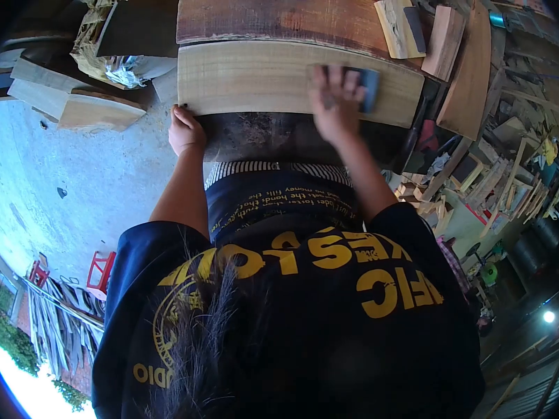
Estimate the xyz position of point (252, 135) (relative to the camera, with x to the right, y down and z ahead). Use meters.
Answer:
(-0.058, -0.158, 0.435)

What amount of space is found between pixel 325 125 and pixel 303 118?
82 millimetres

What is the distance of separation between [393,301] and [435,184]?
61.6 centimetres

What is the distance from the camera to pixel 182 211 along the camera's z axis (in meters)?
0.26

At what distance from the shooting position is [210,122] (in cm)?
40.4

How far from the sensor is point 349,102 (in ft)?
1.21

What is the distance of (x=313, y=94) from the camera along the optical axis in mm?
351

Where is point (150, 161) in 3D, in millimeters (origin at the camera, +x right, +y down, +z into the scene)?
(-872, -323, 1236)

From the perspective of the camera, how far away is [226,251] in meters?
0.17

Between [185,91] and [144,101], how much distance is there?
2.962 ft

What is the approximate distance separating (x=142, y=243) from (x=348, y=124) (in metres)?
0.38

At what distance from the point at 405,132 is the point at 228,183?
442 mm

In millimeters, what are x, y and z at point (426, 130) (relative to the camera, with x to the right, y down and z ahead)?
(366, -200, 419)

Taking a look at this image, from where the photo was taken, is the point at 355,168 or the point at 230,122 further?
the point at 230,122

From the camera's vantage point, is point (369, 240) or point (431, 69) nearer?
point (369, 240)

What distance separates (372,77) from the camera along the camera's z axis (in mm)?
332

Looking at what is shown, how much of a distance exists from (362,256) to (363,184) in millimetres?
205

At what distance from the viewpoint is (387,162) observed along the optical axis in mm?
492

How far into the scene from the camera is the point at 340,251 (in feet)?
0.57

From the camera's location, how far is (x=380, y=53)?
0.31m
